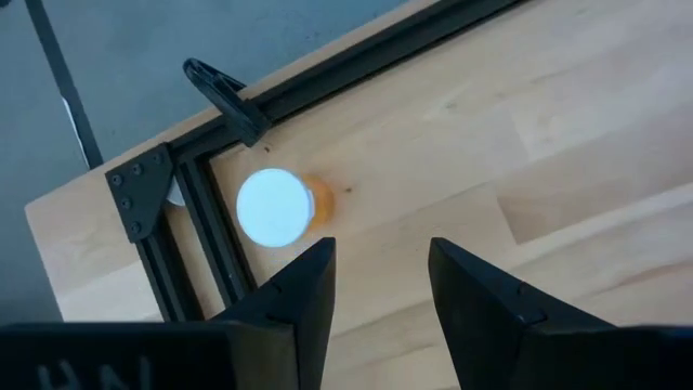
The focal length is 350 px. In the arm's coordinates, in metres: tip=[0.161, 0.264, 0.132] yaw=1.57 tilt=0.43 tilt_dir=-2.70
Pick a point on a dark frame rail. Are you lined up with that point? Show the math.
Dark frame rail: at (206, 234)
Spot straight below the gripper: (403, 232)
Error right in the image ≈ -0.145 m
Error up in the image ≈ -0.002 m
Image right, in the arm's axes = (cos(yaw), sin(yaw)) = (cos(1.57), sin(1.57)) = (0.001, 1.000)
Image up, in the arm's axes = (-sin(yaw), cos(yaw)) = (-1.000, 0.001)
Move = error right × image right + error up × image up = -0.145 × (0.001, 1.000) + (-0.002) × (-1.000, 0.001) = (0.002, -0.145) m
Target = tip + move = (0.161, 0.264) + (0.002, -0.145) = (0.163, 0.119) m
Length of the move = √(0.002² + (-0.145)²) = 0.145 m
Lined up (within 0.02 m)? 0.145 ≥ 0.02, so no
